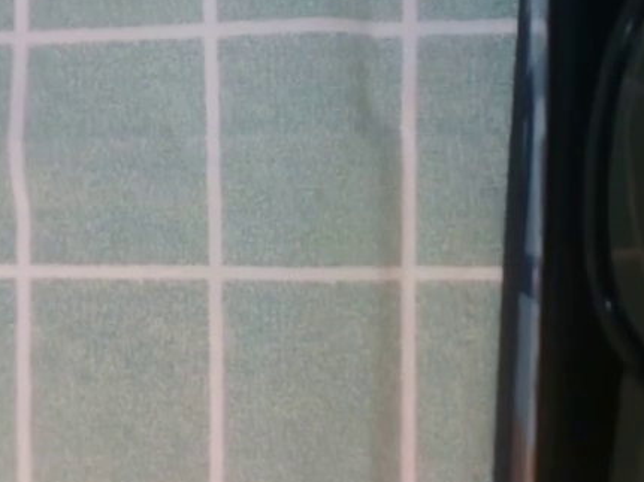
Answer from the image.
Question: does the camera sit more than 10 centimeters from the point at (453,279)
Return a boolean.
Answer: True

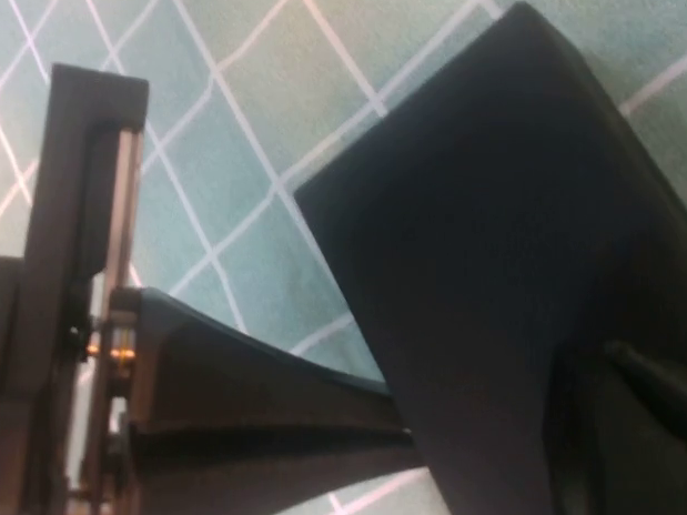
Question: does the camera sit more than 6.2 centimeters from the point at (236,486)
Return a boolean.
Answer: True

